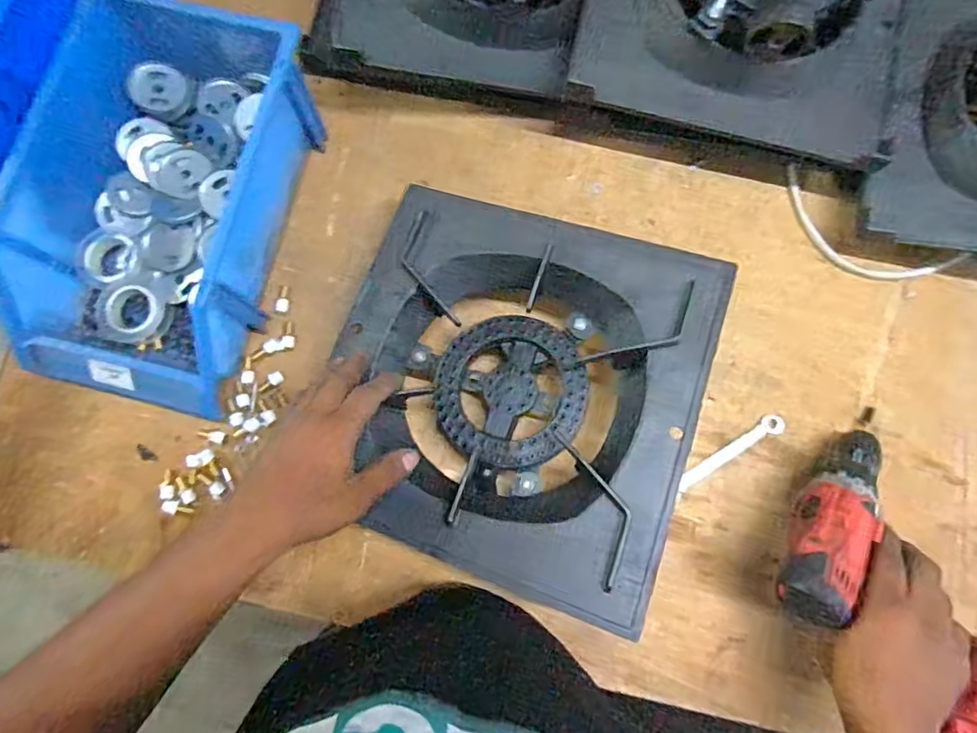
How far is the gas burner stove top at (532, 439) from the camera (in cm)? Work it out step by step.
Opposite edges: (569, 222), (473, 578)
Physical size ≈ 32.3 cm
Size in the image = sqrt((569 - 473)^2 + (578 - 222)^2) = 369 px
Focal length ≈ 560 px
Distance = focal length * physical size / size in the image = 560 * 32.3 / 369 = 49.0 cm
